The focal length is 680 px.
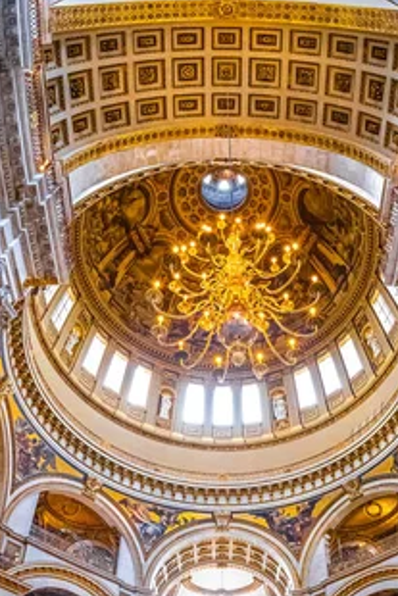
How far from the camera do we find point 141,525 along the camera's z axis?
2617 centimetres

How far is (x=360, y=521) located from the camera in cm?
2708

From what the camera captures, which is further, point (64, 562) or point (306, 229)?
point (306, 229)

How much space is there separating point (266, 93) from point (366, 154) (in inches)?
120

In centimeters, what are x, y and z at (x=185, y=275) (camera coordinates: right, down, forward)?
(-59, -97, 3143)

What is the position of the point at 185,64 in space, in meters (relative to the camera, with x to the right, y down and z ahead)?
(-0.31, -5.74, 17.53)

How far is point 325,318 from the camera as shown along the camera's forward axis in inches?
1195

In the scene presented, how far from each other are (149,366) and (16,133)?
1866 cm

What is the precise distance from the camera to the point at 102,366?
29.4 metres

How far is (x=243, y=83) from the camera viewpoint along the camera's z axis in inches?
708

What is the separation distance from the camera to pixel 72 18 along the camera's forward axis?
15.2 m

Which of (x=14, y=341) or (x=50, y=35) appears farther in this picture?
(x=14, y=341)

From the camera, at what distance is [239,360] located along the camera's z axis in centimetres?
2908

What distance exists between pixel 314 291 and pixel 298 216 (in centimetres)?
344

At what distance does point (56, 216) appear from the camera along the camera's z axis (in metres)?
15.4

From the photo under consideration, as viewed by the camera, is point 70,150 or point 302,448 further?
point 302,448

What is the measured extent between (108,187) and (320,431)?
14.7 m

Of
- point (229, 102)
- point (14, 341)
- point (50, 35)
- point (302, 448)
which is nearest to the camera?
point (50, 35)

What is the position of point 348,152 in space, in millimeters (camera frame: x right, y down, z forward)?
(3876, -3711, 17819)

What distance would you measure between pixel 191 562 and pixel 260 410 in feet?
24.0

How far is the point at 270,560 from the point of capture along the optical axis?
27.1 meters

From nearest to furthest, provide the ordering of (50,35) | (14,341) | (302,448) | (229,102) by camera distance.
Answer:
1. (50,35)
2. (229,102)
3. (14,341)
4. (302,448)

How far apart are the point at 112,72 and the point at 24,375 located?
430 inches
